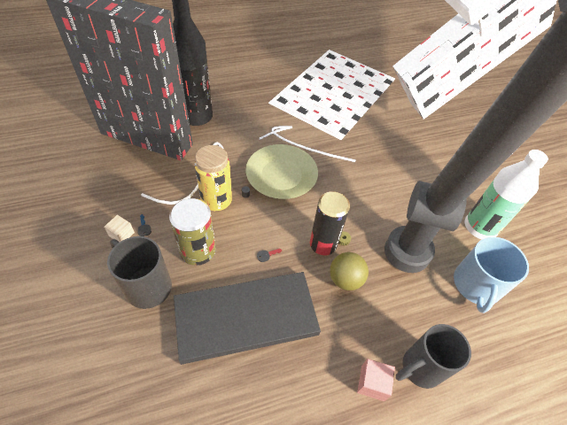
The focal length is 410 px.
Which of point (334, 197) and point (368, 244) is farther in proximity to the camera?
point (368, 244)

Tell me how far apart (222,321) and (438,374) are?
33.3cm

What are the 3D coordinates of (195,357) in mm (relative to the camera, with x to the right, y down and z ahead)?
(-135, 222, 625)

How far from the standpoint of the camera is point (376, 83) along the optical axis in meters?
1.08

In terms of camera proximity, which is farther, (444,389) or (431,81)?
(431,81)

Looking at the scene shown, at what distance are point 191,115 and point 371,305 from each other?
0.57 m

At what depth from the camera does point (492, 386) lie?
64.7 centimetres

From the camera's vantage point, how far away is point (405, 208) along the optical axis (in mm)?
846

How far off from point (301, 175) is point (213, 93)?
34.0 cm

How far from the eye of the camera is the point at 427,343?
65.5cm

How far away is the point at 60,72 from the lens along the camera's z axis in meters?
1.03

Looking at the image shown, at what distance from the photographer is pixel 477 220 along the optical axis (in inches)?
31.10

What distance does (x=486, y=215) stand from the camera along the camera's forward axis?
76.5 cm

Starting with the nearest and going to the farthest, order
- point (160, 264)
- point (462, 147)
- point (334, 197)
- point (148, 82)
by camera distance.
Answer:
1. point (462, 147)
2. point (160, 264)
3. point (334, 197)
4. point (148, 82)

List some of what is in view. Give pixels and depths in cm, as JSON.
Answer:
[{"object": "box", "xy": [244, 317], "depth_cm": 66.6}, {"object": "mug", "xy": [495, 263], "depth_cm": 75.3}, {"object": "jar", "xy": [213, 177], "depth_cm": 72.4}]

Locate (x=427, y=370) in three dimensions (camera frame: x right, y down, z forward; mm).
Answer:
(207, 228, 587)

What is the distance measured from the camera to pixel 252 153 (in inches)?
35.83

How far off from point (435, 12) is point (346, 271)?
1056 mm
